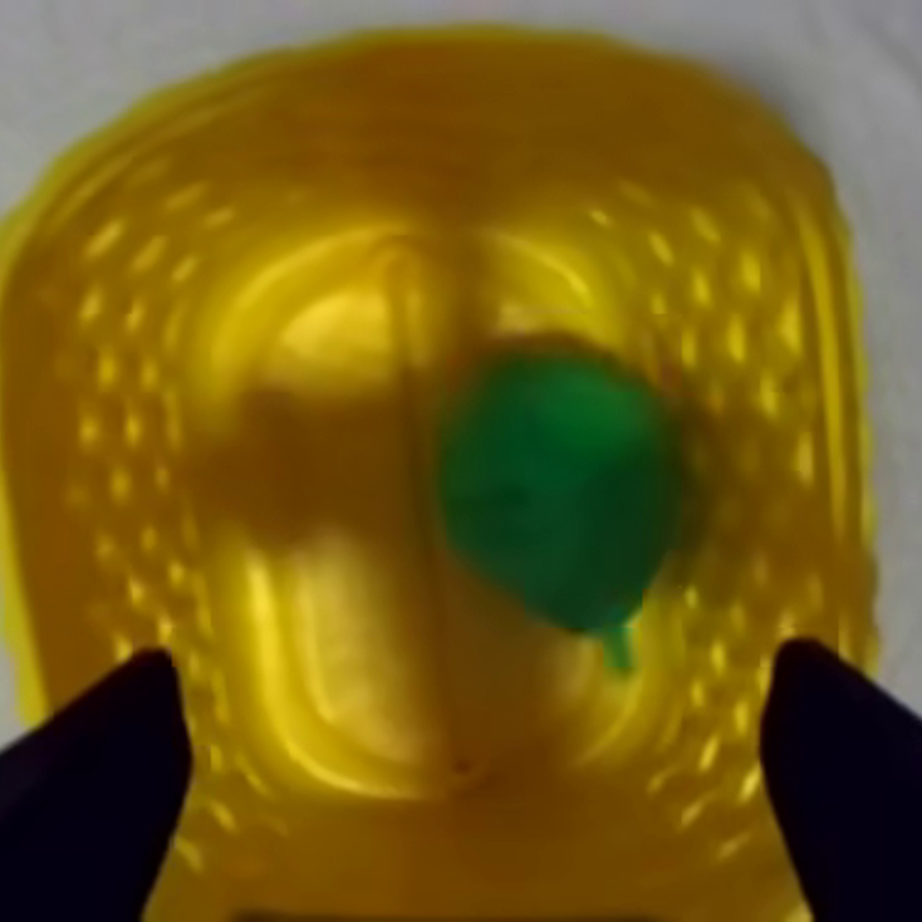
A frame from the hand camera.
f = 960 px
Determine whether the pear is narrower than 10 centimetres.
yep
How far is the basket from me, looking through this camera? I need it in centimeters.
Around 20.2 centimetres.
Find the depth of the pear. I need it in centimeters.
That's 25.6 centimetres.
